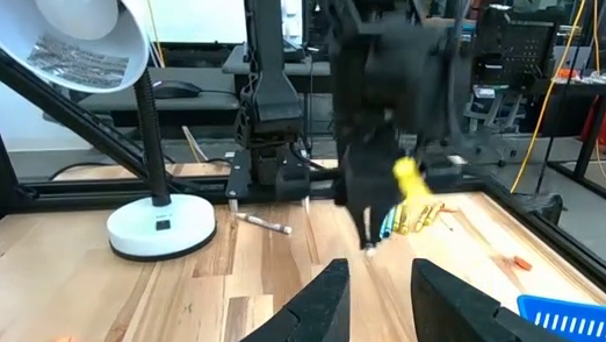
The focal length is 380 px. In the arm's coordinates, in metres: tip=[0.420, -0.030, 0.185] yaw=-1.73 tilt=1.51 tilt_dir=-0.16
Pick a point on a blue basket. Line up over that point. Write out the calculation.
Blue basket: pixel (599, 327)
Spot straight below the gripper: below the picture
Offset right in the picture ≈ 0.196 m
Offset up in the picture ≈ 0.143 m
Picture right, in the arm's axes = (cos(yaw), sin(yaw)) = (cos(-1.73), sin(-1.73)) = (-0.159, -0.987)
Picture up, in the arm's axes = (-sin(yaw), cos(yaw)) = (0.987, -0.159)
Move = offset right × picture right + offset up × picture up = 0.196 × (-0.159, -0.987) + 0.143 × (0.987, -0.159) = (0.110, -0.216) m
Target = tip + move = (0.420, -0.030) + (0.110, -0.216) = (0.530, -0.246) m
Distance to move = √(0.110² + (-0.216)²) = 0.242 m
Already lined up (within 0.02 m)? 0.242 ≥ 0.02, so no
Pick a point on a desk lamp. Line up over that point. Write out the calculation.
Desk lamp: pixel (76, 40)
Spot straight below the gripper: below the picture
Offset right in the picture ≈ -0.270 m
Offset up in the picture ≈ 0.289 m
Picture right, in the arm's axes = (cos(yaw), sin(yaw)) = (cos(-1.73), sin(-1.73)) = (-0.159, -0.987)
Picture up, in the arm's axes = (-sin(yaw), cos(yaw)) = (0.987, -0.159)
Move = offset right × picture right + offset up × picture up = -0.270 × (-0.159, -0.987) + 0.289 × (0.987, -0.159) = (0.328, 0.221) m
Target = tip + move = (0.420, -0.030) + (0.328, 0.221) = (0.748, 0.191) m
Distance to move = √(0.328² + 0.221²) = 0.396 m
Already lined up (within 0.02 m)? 0.396 ≥ 0.02, so no
